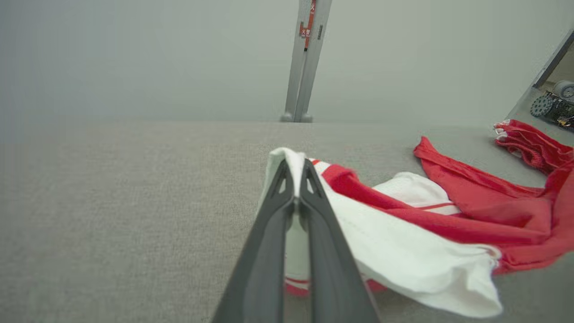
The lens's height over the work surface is 192 millimeters.
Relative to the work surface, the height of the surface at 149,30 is 84 millimeters.
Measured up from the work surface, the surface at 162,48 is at 45 millimeters.
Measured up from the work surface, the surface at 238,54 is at 38 millimeters.
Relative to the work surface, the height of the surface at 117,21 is 100 millimeters.
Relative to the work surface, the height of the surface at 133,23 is 97 millimeters.
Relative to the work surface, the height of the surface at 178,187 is 0 millimeters.
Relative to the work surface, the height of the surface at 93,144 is 0 millimeters.
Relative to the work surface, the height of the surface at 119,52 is 31 millimeters.
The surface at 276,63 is 21 millimeters above the work surface.
